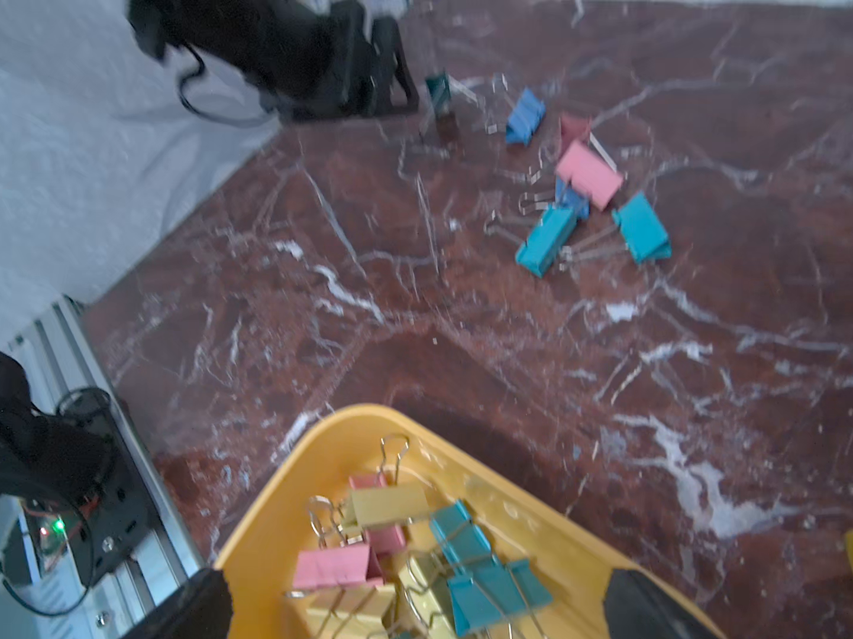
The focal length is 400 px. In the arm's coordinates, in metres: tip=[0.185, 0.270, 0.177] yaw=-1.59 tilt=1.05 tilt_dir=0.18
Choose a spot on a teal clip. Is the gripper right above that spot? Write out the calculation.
Teal clip: at (536, 255)
Where the gripper would land: (504, 604)
Offset right in the image ≈ 0.049 m
Offset up in the image ≈ 0.226 m
Image right, in the arm's axes = (cos(yaw), sin(yaw)) = (cos(-1.59), sin(-1.59)) = (-0.019, -1.000)
Image up, in the arm's axes = (-sin(yaw), cos(yaw)) = (1.000, -0.019)
Move = offset right × image right + offset up × image up = 0.049 × (-0.019, -1.000) + 0.226 × (1.000, -0.019) = (0.225, -0.053) m
Target = tip + move = (0.185, 0.270) + (0.225, -0.053) = (0.410, 0.217) m
Length of the move = √(0.225² + (-0.053)²) = 0.231 m
Lined up (within 0.02 m)? 0.231 ≥ 0.02, so no
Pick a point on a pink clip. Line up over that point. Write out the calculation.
Pink clip: at (584, 171)
Where the gripper would land: (504, 604)
Offset right in the image ≈ 0.096 m
Offset up in the image ≈ 0.290 m
Image right, in the arm's axes = (cos(yaw), sin(yaw)) = (cos(-1.59), sin(-1.59)) = (-0.019, -1.000)
Image up, in the arm's axes = (-sin(yaw), cos(yaw)) = (1.000, -0.019)
Move = offset right × image right + offset up × image up = 0.096 × (-0.019, -1.000) + 0.290 × (1.000, -0.019) = (0.288, -0.102) m
Target = tip + move = (0.185, 0.270) + (0.288, -0.102) = (0.473, 0.168) m
Length of the move = √(0.288² + (-0.102)²) = 0.306 m
Lined up already (within 0.02 m)? 0.306 ≥ 0.02, so no
